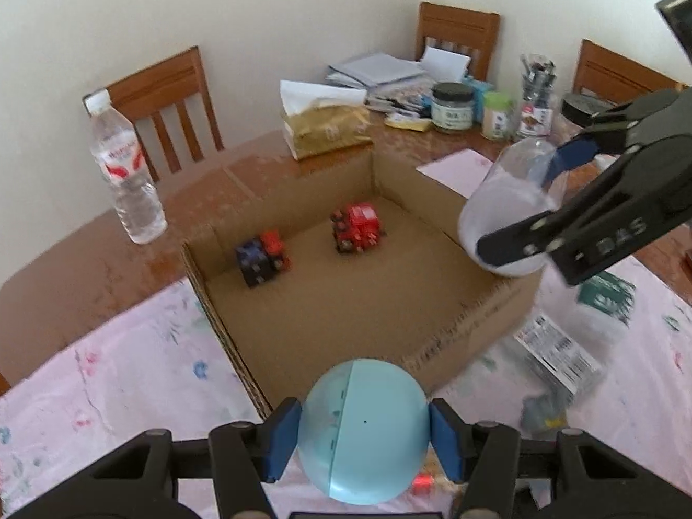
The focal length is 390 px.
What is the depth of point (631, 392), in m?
0.287
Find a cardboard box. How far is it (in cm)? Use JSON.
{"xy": [412, 303], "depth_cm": 35.5}
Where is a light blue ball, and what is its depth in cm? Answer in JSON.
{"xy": [365, 431], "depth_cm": 12.9}
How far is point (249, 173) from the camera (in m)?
0.563
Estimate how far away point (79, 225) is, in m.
1.016
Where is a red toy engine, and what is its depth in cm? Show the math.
Pixel: (357, 228)
Edge pixels: (333, 233), (380, 223)
Size in pixels = sqrt((380 - 333)^2 + (233 - 223)^2) = 48 px
Real size ≈ 5.0 cm
Depth = focal length * real size / size in pixels = 390 * 5.0 / 48 = 40.6 cm
